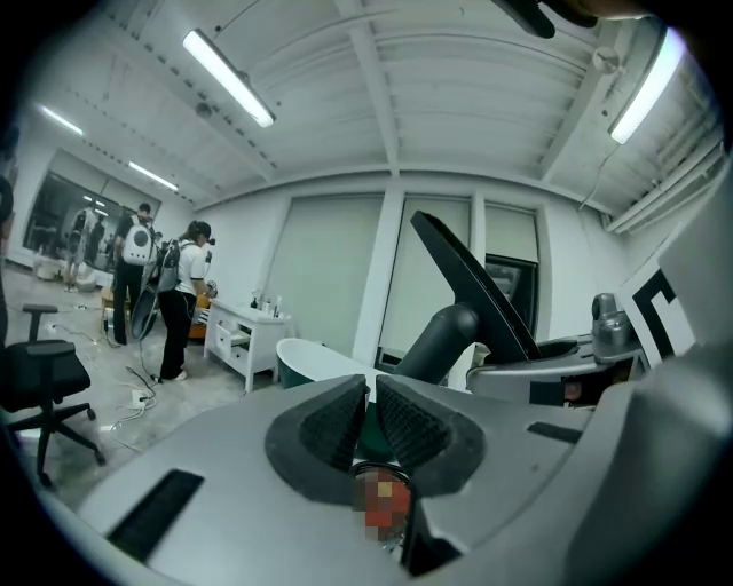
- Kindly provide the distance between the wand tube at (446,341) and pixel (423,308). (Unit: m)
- Around 1.67 m.
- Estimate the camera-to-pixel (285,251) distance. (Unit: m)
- Around 2.28 m.
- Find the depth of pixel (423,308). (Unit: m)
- Around 1.71 m.
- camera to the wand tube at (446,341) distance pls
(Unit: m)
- Around 0.12 m.
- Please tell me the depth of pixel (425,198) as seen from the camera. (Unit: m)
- Around 1.91 m.
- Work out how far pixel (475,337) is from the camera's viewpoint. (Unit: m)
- Around 0.12 m.
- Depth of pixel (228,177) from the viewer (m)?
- Around 2.32 m.
